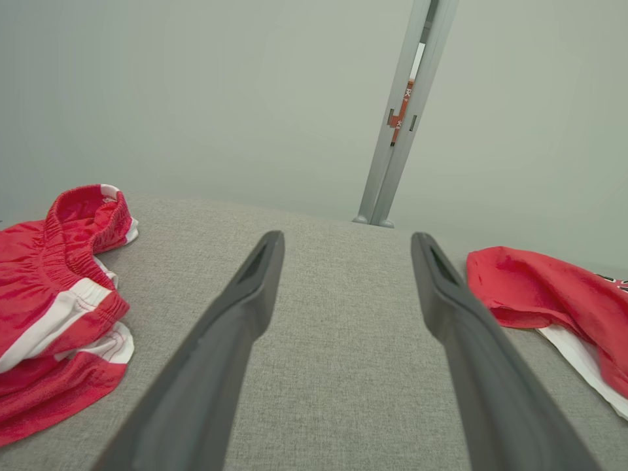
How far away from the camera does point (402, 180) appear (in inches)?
29.27

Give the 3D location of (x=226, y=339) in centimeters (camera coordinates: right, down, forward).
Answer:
(-1.8, 2.2, 7.0)

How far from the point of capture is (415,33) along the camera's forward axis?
0.592m

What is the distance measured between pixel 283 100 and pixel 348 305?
0.509 meters

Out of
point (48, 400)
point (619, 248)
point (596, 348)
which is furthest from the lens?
point (619, 248)

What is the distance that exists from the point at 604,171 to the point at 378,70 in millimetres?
629

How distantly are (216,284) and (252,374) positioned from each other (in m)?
0.099

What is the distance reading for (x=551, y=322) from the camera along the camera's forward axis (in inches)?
11.99

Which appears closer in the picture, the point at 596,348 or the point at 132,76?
the point at 596,348

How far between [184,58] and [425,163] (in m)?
0.552

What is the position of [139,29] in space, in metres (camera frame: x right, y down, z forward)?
(-0.327, -0.388, 0.600)

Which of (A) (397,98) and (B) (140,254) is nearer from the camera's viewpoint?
(B) (140,254)

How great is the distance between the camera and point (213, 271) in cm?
31.6

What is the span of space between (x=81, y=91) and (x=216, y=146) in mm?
281

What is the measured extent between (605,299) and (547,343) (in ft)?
0.241

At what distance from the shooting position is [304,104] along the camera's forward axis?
66.3cm

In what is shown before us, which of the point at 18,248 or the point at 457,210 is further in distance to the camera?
the point at 457,210

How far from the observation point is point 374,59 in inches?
24.28

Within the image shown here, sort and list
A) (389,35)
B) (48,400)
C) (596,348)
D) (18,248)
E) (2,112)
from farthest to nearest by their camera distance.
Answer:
(2,112) > (389,35) > (596,348) > (18,248) > (48,400)

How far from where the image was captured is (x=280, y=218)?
1.445 feet

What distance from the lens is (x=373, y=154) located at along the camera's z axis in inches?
28.07

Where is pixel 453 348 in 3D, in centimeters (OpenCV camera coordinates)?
(3.2, 2.6, 7.2)

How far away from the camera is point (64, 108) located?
67.4 cm
